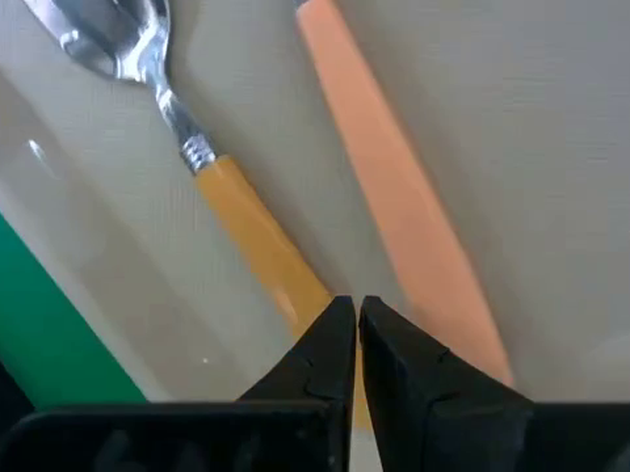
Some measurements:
Which one's further back, the fork near (399, 197) or the spot at (218, 382)?
Answer:
The spot at (218, 382) sits farther back.
What is the distance between the camera and the spoon near (189, 146) in centimeters?
Answer:
It's roughly 13.8 cm from the lens.
Is the spot at (96, 327) nearer the camera than the spot at (592, 396), or is it the reverse?
Answer:
It looks like the spot at (592, 396) is nearer.
